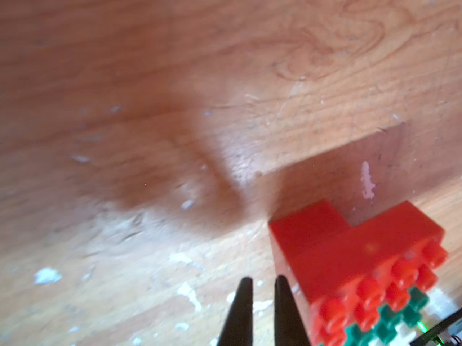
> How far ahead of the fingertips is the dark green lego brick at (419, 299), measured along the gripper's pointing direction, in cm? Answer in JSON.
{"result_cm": 1.0}
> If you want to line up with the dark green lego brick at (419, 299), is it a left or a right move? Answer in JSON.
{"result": "right"}
